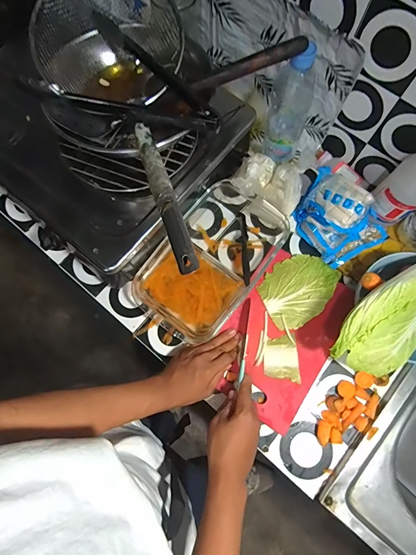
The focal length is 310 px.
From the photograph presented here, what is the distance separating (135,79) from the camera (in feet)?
1.669

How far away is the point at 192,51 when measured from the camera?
1.661 ft

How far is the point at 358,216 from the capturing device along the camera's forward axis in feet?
1.719

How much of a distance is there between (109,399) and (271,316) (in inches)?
11.88

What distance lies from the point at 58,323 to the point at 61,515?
4.228ft

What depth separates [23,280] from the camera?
145.7 centimetres

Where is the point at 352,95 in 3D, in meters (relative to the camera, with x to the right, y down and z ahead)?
(0.232, -0.292, 0.503)

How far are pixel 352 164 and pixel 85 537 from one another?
68.1 cm

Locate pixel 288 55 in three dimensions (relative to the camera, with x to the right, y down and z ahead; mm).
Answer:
(106, -292, 411)

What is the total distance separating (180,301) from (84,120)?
0.324 m

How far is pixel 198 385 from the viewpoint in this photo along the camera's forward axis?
0.491 meters

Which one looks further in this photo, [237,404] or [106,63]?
[106,63]

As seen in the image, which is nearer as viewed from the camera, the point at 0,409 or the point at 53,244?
the point at 0,409

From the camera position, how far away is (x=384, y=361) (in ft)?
1.577

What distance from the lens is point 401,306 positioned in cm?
46.2

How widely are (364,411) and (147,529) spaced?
15.05 inches

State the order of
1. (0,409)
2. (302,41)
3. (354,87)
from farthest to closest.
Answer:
(354,87) → (302,41) → (0,409)

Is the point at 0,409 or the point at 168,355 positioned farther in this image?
the point at 168,355

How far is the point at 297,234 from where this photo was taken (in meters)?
0.611

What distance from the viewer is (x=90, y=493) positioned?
28.8 centimetres

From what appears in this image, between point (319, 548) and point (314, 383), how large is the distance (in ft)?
3.562

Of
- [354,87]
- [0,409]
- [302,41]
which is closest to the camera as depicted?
[0,409]

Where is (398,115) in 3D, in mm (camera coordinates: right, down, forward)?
(293, -249, 482)
